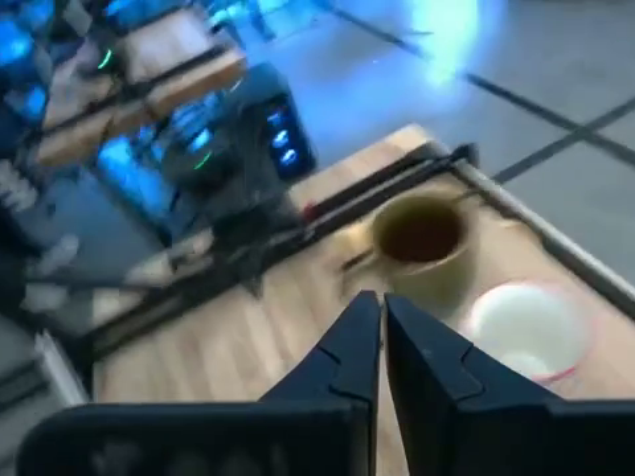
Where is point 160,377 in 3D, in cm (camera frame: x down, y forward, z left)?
(22.7, 71.8, 25.4)

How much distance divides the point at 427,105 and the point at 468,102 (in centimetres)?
24.4

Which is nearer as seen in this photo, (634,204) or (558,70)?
(634,204)

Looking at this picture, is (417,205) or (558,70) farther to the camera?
(558,70)

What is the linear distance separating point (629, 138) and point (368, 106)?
1485 mm

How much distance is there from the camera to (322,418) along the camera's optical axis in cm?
3.5

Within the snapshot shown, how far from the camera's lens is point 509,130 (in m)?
2.184

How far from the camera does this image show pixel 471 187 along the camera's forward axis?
0.760 m

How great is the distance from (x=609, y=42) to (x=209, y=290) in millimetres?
2848

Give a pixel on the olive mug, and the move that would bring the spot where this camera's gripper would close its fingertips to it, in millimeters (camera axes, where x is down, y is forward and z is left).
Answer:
(425,241), offset (-15, 331, -94)

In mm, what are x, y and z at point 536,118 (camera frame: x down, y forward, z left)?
(-634, 2179, -1159)

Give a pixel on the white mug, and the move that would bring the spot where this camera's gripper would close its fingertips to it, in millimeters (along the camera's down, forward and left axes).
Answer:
(531, 328), offset (48, 195, -138)

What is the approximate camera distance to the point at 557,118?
2.127m

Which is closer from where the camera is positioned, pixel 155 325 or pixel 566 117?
pixel 155 325

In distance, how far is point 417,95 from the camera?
2680mm

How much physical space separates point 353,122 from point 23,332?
90.36 inches

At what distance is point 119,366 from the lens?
2.508 ft

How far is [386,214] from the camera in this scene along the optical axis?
42.4 centimetres

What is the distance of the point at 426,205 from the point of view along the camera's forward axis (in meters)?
0.422
